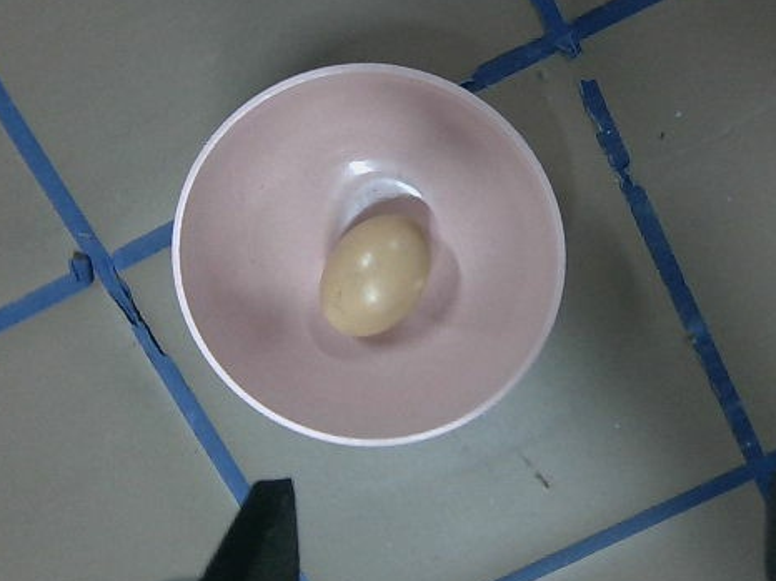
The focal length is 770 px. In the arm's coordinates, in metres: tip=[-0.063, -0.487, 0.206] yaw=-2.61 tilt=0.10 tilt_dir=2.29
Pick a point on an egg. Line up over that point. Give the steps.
Egg: at (373, 275)
Going straight down, the gripper lands at: (485, 261)
Error right in the picture ≈ -0.048 m
Error up in the picture ≈ 0.001 m
Picture right, in the arm's axes = (cos(yaw), sin(yaw)) = (cos(-2.61), sin(-2.61)) = (-0.862, -0.507)
Picture up, in the arm's axes = (-sin(yaw), cos(yaw)) = (0.507, -0.862)
Move = error right × picture right + error up × picture up = -0.048 × (-0.862, -0.507) + 0.001 × (0.507, -0.862) = (0.042, 0.023) m
Target = tip + move = (-0.063, -0.487) + (0.042, 0.023) = (-0.021, -0.464) m
Distance to move = √(0.042² + 0.023²) = 0.048 m
Lined up already (within 0.02 m)? 0.048 ≥ 0.02, so no
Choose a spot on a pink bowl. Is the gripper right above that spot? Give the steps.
Pink bowl: at (337, 145)
Going straight down, the gripper lands at: (485, 261)
Error right in the picture ≈ -0.064 m
Error up in the picture ≈ 0.053 m
Picture right, in the arm's axes = (cos(yaw), sin(yaw)) = (cos(-2.61), sin(-2.61)) = (-0.862, -0.507)
Picture up, in the arm's axes = (-sin(yaw), cos(yaw)) = (0.507, -0.862)
Move = error right × picture right + error up × picture up = -0.064 × (-0.862, -0.507) + 0.053 × (0.507, -0.862) = (0.082, -0.013) m
Target = tip + move = (-0.063, -0.487) + (0.082, -0.013) = (0.019, -0.500) m
Distance to move = √(0.082² + (-0.013)²) = 0.083 m
Lined up (within 0.02 m)? 0.083 ≥ 0.02, so no
